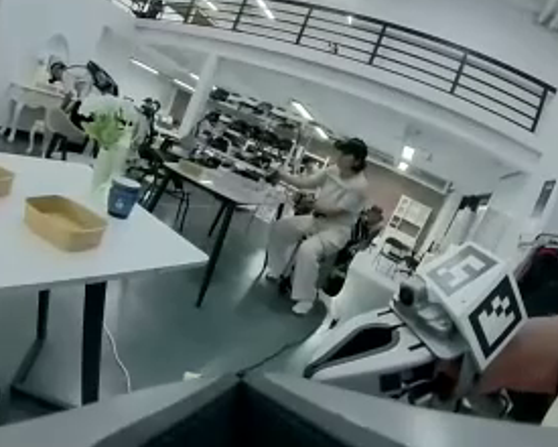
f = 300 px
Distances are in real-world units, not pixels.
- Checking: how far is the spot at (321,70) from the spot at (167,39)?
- 2.87 metres
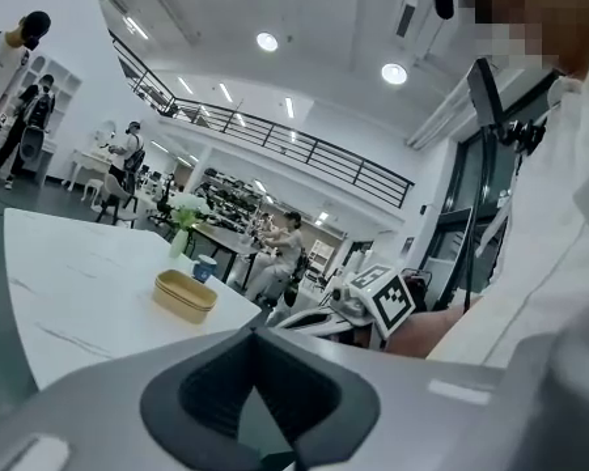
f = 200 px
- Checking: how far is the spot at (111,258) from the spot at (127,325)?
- 0.30 metres
